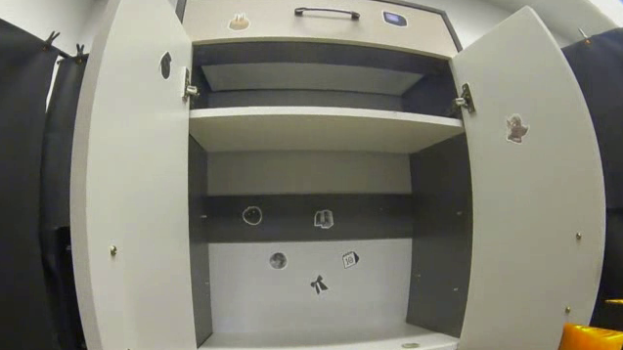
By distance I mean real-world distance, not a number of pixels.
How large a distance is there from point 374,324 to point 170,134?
668 mm

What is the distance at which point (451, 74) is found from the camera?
53.1 cm

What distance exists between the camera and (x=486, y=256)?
0.427m

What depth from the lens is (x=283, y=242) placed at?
27.14 inches

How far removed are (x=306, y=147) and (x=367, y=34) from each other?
0.311 metres

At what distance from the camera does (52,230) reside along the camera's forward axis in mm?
687

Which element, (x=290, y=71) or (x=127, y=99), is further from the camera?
(x=290, y=71)

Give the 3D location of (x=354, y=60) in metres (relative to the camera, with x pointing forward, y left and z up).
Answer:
(0.563, -0.088, 0.252)

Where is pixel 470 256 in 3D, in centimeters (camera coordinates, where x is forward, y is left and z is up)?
(47.8, -28.2, -14.3)

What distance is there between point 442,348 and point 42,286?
1.040 metres

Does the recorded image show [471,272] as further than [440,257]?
No

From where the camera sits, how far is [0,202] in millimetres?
519

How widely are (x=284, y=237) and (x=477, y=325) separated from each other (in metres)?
0.460

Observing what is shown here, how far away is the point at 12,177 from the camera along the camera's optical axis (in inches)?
22.55

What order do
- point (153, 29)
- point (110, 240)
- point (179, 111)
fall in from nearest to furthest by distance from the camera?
point (110, 240)
point (153, 29)
point (179, 111)

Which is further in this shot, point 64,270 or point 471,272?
point 64,270

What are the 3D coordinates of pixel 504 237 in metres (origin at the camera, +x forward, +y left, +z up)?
(0.392, -0.288, -0.084)

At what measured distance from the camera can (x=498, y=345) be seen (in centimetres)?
34.1

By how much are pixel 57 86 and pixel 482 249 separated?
4.200 feet

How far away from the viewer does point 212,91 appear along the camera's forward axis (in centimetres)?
69.2

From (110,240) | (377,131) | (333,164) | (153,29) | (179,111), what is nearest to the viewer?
(110,240)

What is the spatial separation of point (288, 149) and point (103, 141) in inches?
20.46

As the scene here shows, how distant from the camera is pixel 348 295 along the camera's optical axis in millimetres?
691
